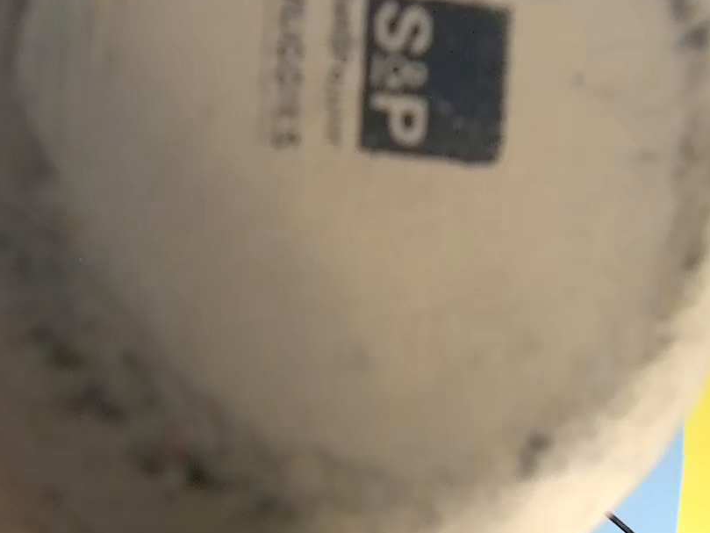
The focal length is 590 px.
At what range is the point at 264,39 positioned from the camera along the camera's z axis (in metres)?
0.05

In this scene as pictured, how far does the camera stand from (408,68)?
0.05m

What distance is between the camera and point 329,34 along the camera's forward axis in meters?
0.05

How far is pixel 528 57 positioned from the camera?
0.180ft

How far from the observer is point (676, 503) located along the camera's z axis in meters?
0.67
